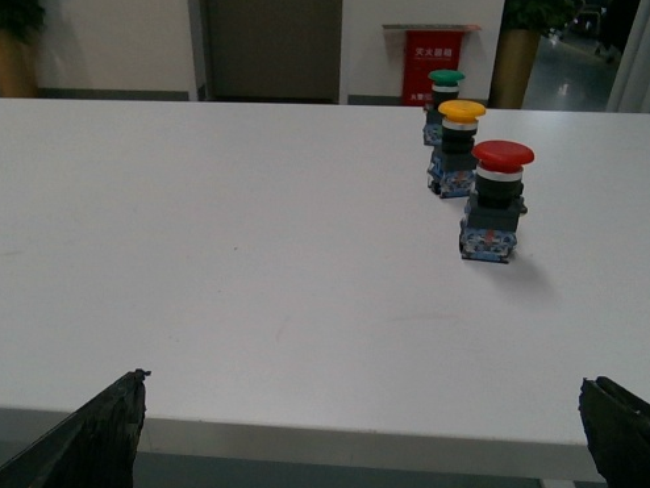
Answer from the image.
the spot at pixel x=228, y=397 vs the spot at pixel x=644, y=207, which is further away The spot at pixel x=644, y=207.
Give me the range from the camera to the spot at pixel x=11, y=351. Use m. Roughly 0.28 m.
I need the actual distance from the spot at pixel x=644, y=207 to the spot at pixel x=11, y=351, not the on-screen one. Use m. Roughly 0.49 m.
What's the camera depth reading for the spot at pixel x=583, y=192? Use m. Roughly 0.49 m.
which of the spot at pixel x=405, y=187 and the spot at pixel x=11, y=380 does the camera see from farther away The spot at pixel x=405, y=187.
